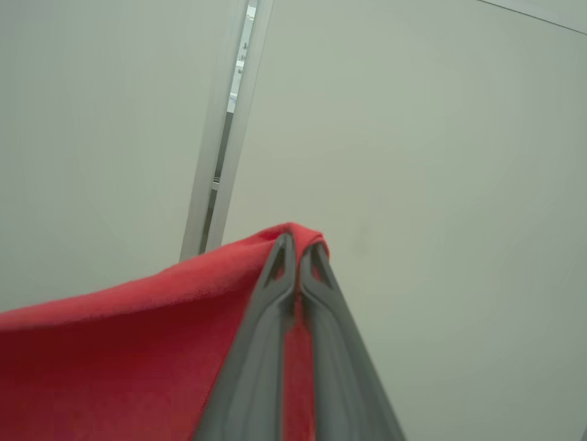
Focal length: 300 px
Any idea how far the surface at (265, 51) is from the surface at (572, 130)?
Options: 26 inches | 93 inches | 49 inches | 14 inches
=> 26 inches
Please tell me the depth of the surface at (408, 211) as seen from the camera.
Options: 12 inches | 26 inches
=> 26 inches
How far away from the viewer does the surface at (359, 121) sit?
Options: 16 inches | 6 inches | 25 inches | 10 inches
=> 25 inches
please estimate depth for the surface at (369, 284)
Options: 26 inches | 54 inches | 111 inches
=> 26 inches
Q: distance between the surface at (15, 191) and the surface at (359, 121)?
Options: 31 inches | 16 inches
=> 31 inches
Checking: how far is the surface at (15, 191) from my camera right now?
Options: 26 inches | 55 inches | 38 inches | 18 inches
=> 26 inches
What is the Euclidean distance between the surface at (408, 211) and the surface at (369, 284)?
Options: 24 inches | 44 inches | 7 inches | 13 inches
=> 7 inches
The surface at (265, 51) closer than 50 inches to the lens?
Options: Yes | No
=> Yes
